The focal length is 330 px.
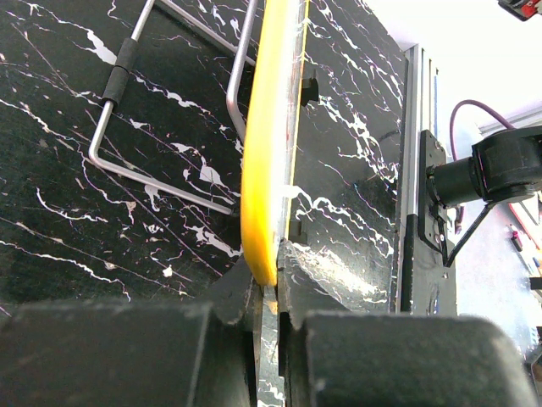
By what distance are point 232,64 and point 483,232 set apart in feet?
1.871

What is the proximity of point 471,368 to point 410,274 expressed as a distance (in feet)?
1.377

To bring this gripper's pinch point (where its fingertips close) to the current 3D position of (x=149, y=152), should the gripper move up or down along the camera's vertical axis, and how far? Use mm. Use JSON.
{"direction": "up", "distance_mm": 57}

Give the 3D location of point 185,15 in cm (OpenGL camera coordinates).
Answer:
(-7.3, 16.0, -27.5)

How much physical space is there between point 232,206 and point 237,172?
3.0 centimetres

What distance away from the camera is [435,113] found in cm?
60.6

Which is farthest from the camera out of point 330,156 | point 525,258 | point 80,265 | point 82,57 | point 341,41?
point 525,258

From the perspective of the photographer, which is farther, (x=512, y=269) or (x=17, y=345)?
(x=512, y=269)

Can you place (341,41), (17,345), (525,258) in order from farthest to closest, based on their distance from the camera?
(525,258)
(341,41)
(17,345)

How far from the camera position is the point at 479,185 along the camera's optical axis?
17.20 inches

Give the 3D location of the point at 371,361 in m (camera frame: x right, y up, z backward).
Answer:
(0.009, -0.015, -0.031)

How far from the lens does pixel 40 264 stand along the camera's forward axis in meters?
0.173

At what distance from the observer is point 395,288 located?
1.304 ft

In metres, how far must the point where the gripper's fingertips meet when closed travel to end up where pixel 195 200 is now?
0.110

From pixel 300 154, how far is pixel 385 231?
0.155 m

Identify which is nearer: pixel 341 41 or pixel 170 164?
pixel 170 164

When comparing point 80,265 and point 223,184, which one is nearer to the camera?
point 80,265

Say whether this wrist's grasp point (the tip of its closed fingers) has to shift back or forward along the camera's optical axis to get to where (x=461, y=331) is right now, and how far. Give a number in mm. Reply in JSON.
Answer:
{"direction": "back", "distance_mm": 116}

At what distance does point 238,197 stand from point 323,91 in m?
0.193

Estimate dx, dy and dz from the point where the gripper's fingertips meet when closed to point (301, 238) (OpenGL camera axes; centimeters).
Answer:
(2.8, -0.9, -14.6)

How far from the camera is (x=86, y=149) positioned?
0.659ft

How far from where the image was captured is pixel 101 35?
22.3cm

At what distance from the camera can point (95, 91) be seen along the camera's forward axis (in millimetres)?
212

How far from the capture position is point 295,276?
4.25 inches

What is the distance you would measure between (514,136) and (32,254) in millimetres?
499

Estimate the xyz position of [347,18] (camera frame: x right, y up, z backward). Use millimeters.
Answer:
(108, 268, -467)

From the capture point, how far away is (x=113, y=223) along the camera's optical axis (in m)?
0.201
